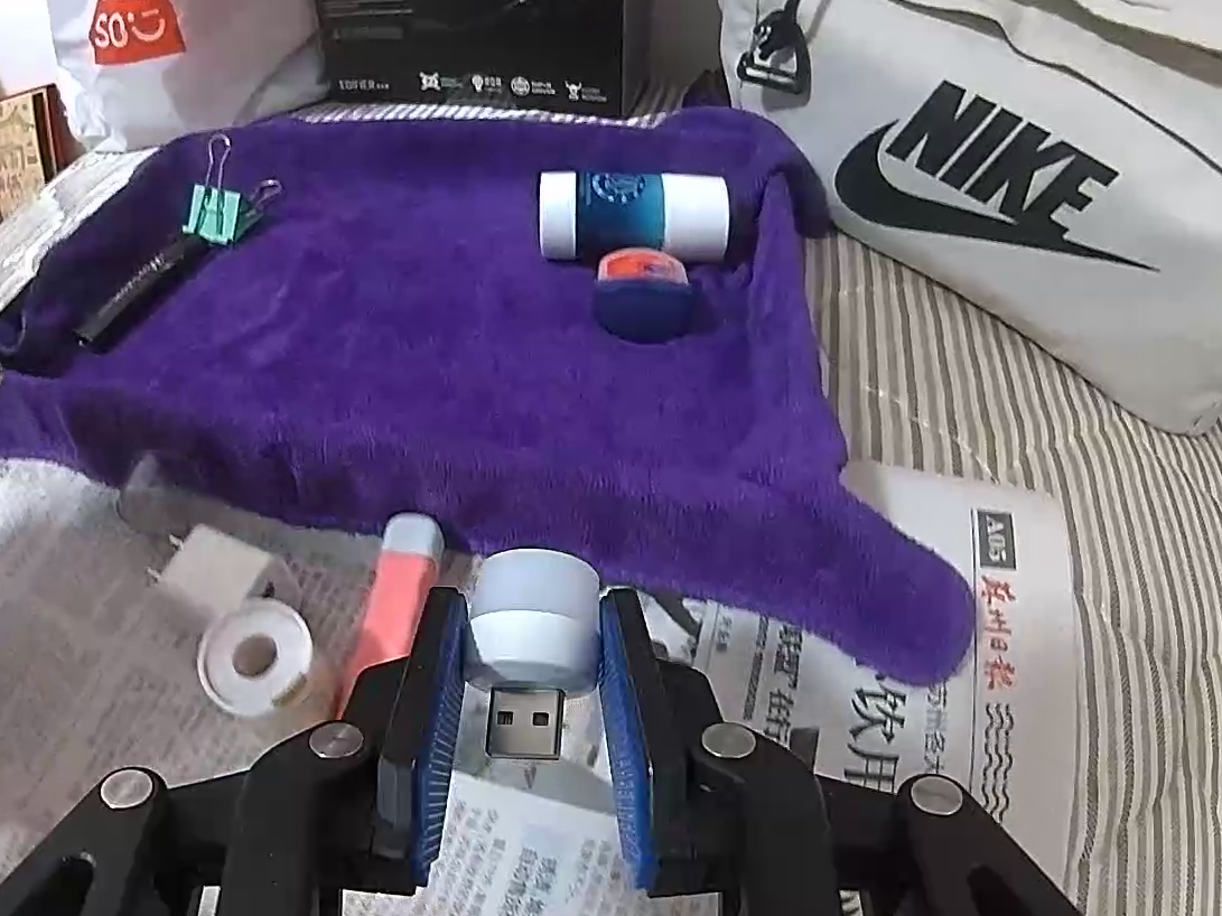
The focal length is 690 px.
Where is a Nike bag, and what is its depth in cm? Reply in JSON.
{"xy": [1046, 155], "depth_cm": 19.4}
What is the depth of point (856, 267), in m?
0.282
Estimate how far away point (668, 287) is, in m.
0.236
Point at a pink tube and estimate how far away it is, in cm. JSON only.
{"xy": [397, 603], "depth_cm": 17.4}
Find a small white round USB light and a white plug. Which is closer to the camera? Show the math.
Small white round USB light: pixel (528, 642), depth ≈ 10.5 cm
White plug: pixel (217, 569), depth ≈ 16.7 cm
Compare the depths: 10.5 < 16.7
Closer to the camera: small white round USB light
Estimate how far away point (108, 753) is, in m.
0.152
